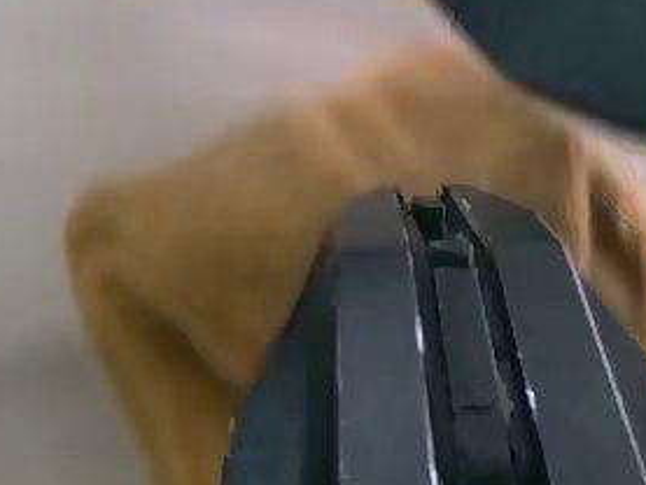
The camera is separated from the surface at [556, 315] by 7.1 centimetres.
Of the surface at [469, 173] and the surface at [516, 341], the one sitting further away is the surface at [469, 173].
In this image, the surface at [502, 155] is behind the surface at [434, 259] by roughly 5.2 centimetres.
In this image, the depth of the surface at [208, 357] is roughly 11.9 centimetres.
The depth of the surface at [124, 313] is 12.4 centimetres.
